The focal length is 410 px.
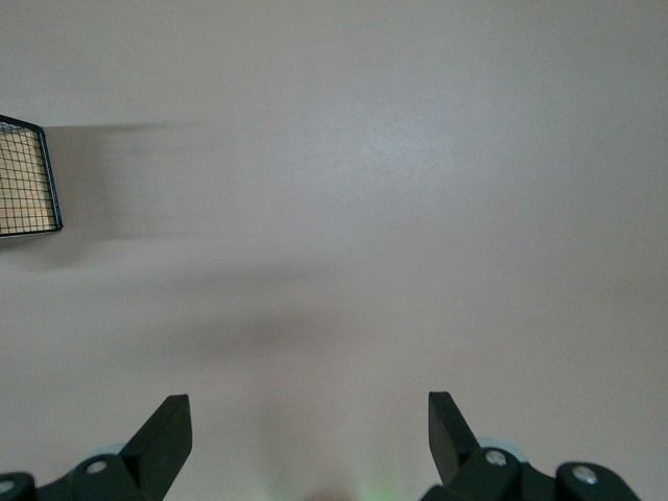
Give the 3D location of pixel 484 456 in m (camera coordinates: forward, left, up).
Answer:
(0.105, -0.039, -0.053)

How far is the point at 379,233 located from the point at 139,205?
37.4cm

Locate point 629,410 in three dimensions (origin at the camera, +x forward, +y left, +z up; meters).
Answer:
(0.678, -0.497, -0.269)

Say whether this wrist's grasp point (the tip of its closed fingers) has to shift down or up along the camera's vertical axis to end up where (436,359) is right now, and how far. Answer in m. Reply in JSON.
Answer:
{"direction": "down", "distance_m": 0.116}

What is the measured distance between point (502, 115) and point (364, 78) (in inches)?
8.54

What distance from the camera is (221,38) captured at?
0.591 meters

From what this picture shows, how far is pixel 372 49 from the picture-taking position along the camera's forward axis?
1.956 feet

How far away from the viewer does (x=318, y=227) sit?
0.629 m

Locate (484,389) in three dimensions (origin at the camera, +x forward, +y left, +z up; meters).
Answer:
(0.669, -0.247, -0.229)

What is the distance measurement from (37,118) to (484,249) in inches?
28.05

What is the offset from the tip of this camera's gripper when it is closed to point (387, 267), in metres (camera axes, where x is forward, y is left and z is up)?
(0.476, -0.092, 0.035)

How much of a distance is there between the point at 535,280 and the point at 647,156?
255 millimetres

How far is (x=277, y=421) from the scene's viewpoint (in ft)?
2.199

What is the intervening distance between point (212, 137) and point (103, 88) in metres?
0.175

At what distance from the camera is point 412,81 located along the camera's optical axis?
60.3 cm

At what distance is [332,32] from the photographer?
1.943 ft

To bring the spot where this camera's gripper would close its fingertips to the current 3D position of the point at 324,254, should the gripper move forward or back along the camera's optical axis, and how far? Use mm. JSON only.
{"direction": "forward", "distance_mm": 471}

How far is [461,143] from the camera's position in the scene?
0.616 metres

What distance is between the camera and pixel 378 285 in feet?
2.110

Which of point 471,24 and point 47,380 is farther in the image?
point 47,380

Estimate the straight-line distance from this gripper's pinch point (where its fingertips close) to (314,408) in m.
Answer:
0.544

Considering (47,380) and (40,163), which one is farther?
(47,380)

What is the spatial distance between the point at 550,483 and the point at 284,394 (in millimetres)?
608

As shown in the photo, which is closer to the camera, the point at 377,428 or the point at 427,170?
the point at 427,170

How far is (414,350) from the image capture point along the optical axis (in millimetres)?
658
